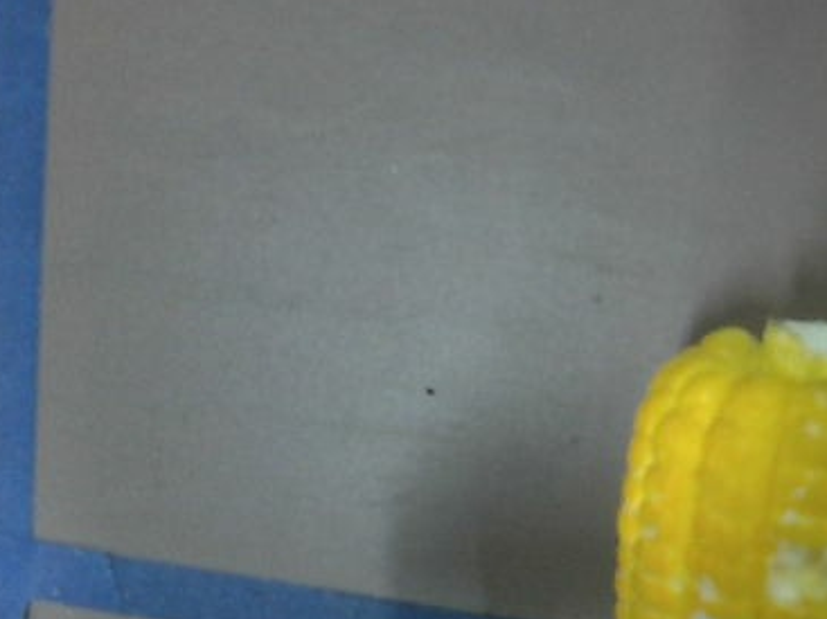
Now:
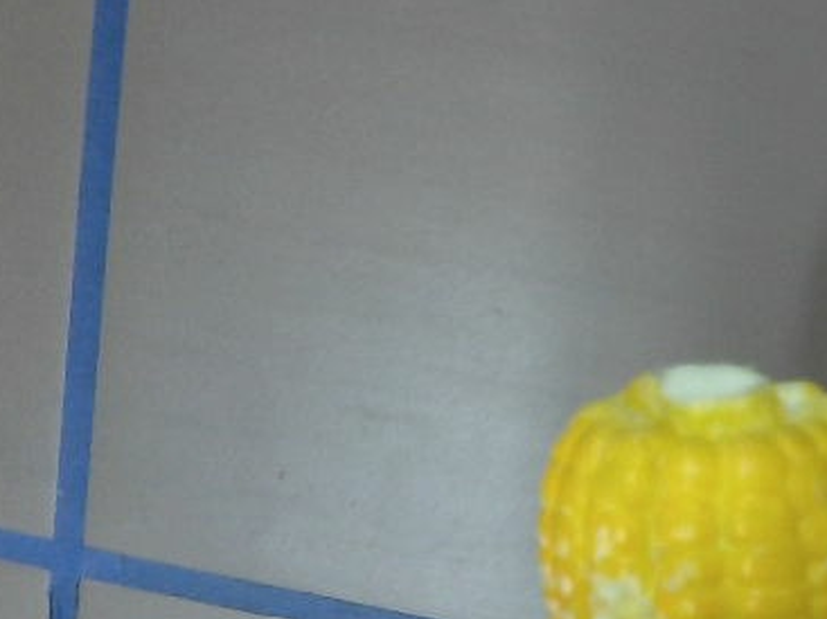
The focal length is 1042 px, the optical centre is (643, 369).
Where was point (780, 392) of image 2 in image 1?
moved
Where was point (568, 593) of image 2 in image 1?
moved
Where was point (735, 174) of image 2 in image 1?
out of view
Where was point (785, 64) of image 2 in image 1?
out of view
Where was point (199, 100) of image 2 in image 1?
out of view
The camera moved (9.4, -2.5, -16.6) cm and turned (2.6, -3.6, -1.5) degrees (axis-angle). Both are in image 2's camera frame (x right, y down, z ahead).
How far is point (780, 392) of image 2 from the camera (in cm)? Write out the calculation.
In image 1: it moved, so can't triangulate
Depth by eye ~ 14.2 cm
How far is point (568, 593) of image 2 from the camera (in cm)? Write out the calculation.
In image 1: it moved, so can't triangulate
Depth by eye ~ 13.7 cm
